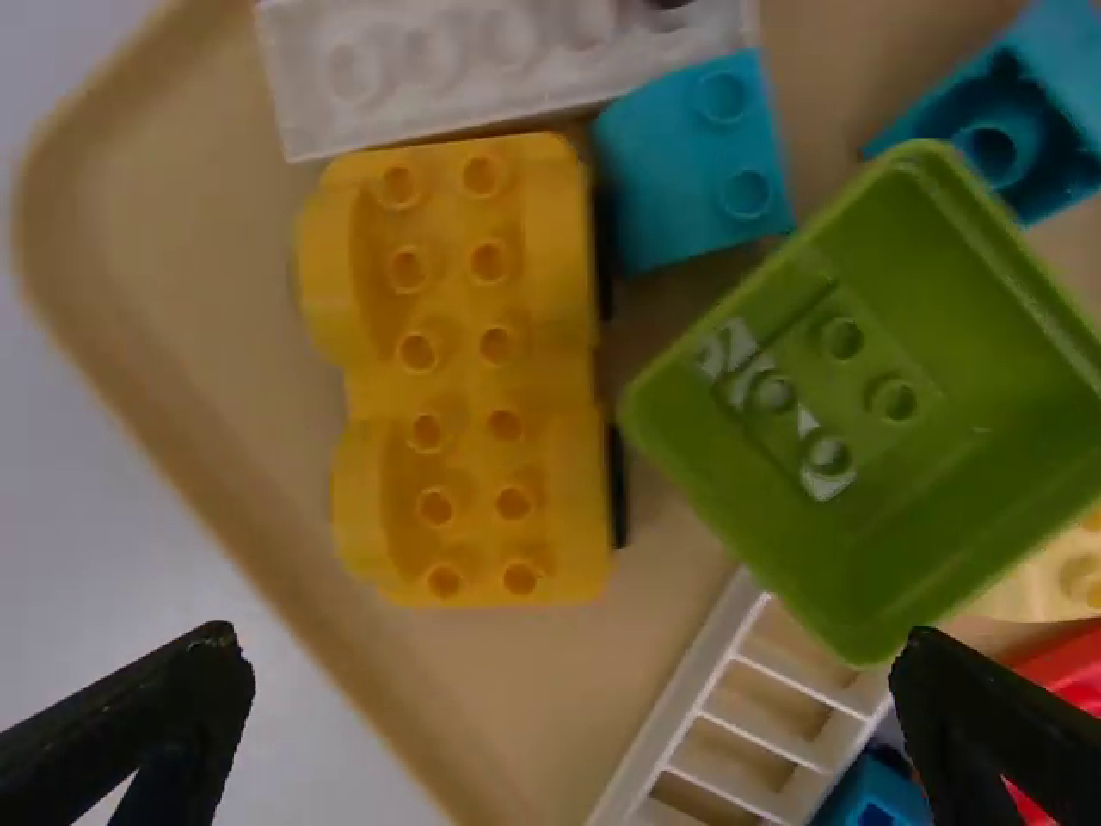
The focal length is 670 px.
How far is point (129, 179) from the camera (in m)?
0.157
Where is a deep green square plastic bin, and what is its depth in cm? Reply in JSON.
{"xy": [964, 467], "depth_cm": 12.4}
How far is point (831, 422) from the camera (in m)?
0.129
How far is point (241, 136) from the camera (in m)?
0.154
